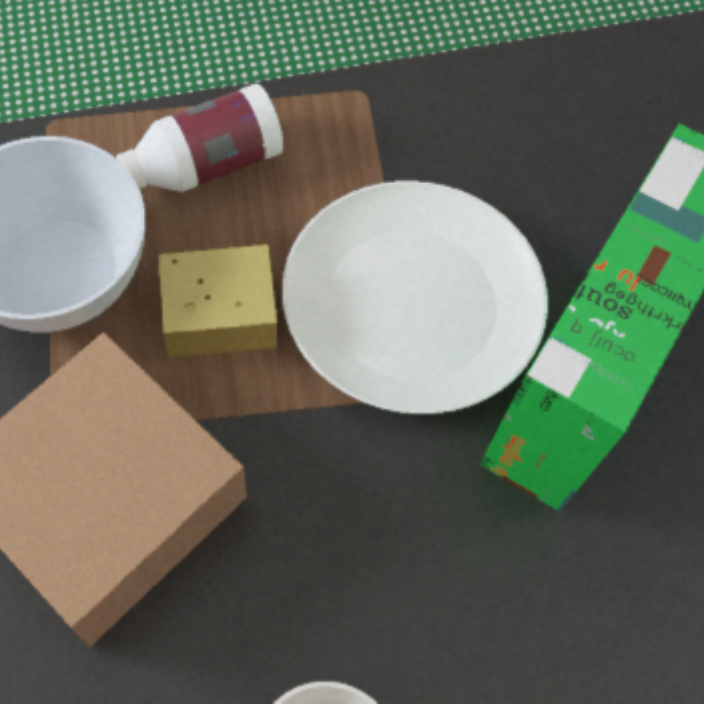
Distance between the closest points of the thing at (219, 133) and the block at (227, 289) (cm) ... 6.7 centimeters
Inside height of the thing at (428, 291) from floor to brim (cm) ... 1.8 centimeters
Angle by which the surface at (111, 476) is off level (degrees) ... 0 degrees
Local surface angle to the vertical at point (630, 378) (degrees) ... 90 degrees
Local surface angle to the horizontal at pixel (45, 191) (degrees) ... 62 degrees
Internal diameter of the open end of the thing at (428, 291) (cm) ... 18.8 centimeters
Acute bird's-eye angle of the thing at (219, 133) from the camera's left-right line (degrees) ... 27 degrees
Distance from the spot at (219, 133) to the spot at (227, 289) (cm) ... 12.8 centimeters
